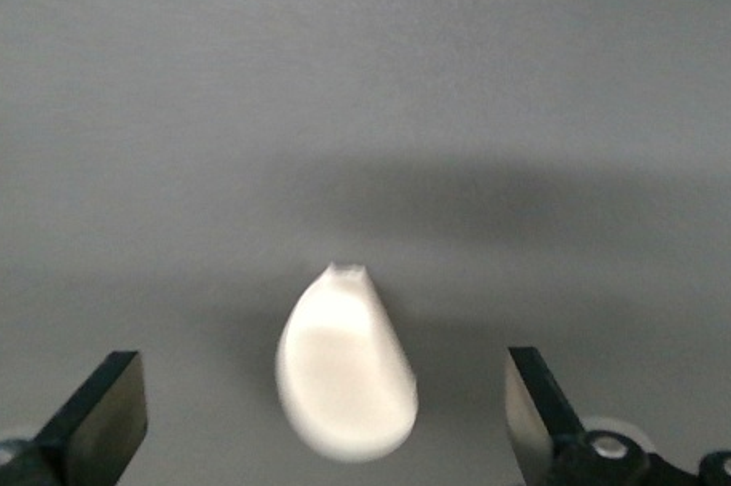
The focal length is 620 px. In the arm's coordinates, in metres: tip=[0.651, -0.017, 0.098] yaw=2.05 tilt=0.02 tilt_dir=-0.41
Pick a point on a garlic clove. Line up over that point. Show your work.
Garlic clove: pixel (346, 370)
Going straight down, the gripper lands at: (342, 297)
Offset right in the picture ≈ 0.001 m
Offset up in the picture ≈ -0.026 m
Picture right, in the arm's axes = (cos(yaw), sin(yaw)) = (cos(2.05), sin(2.05)) = (-0.461, 0.887)
Picture up, in the arm's axes = (-sin(yaw), cos(yaw)) = (-0.887, -0.461)
Move = offset right × picture right + offset up × picture up = 0.001 × (-0.461, 0.887) + (-0.026) × (-0.887, -0.461) = (0.023, 0.013) m
Goal = tip + move = (0.651, -0.017) + (0.023, 0.013) = (0.674, -0.004) m
Length of the move = √(0.023² + 0.013²) = 0.026 m
Lined up already (within 0.02 m)? 0.026 ≥ 0.02, so no
